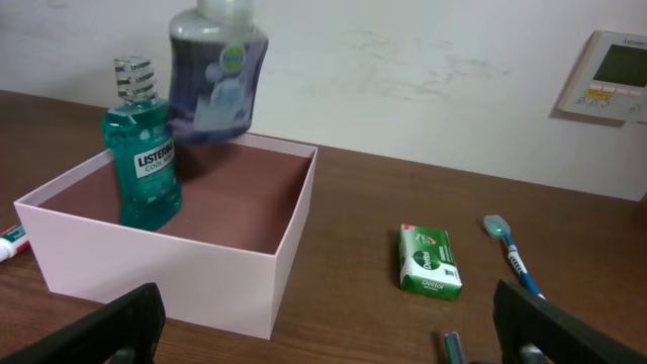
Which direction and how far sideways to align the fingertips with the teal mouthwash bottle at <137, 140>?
16.5 cm left
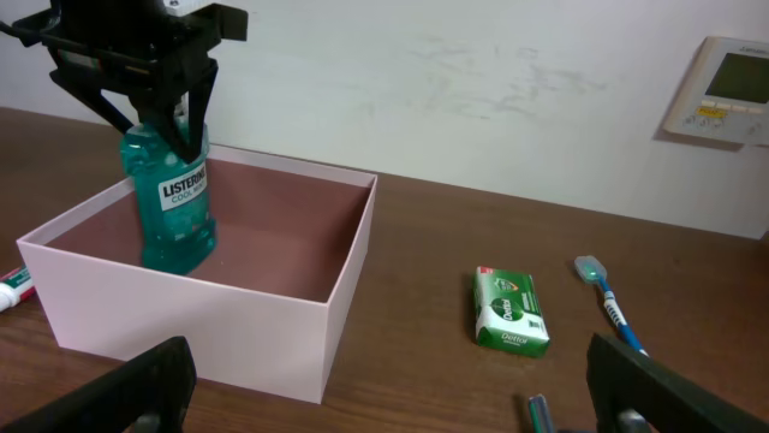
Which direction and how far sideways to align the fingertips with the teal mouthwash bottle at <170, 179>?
16.4 cm left
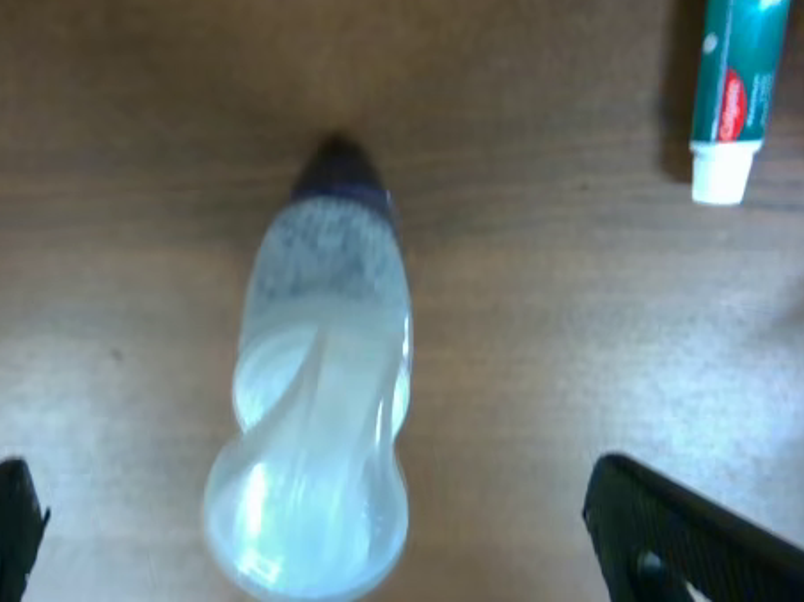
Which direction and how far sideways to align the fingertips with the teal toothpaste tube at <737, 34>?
14.3 cm right
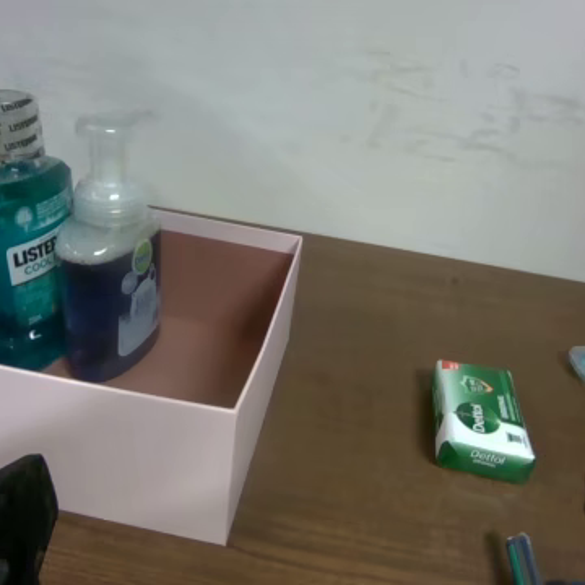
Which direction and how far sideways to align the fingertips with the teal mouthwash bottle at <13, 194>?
16.4 cm left
